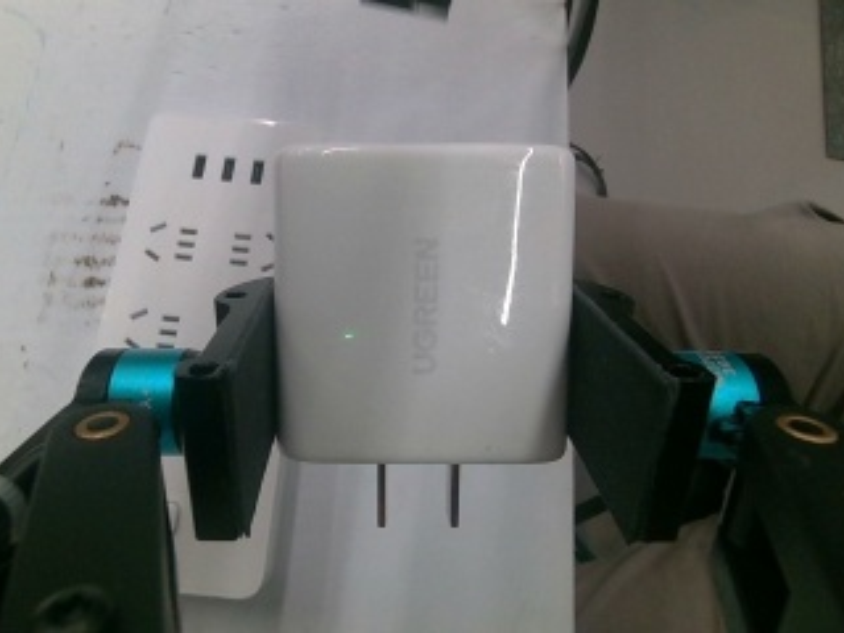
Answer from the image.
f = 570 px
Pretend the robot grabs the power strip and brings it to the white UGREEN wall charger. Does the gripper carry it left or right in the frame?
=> right
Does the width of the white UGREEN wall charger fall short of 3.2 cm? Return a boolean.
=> false
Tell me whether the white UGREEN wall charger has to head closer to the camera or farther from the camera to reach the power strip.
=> farther
